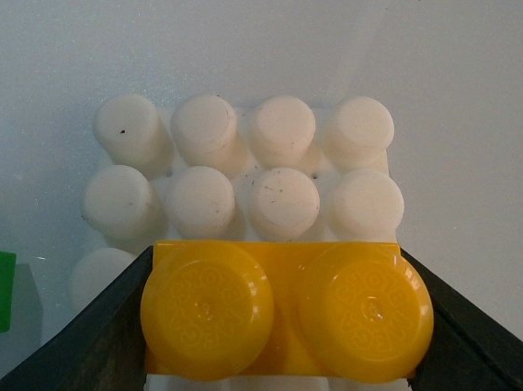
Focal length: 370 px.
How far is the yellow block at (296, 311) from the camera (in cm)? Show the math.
True size ≈ 5.5 cm
Edge pixels: (141, 309), (432, 313)
Size in pixels = √((432 - 141)² + (313 - 309)²) = 291 px
Depth = focal length · true size / size in pixels = 370 · 5.5 / 291 = 7.0 cm
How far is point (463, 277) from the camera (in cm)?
14.9
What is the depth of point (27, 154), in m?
0.170
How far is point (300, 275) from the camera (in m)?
0.082
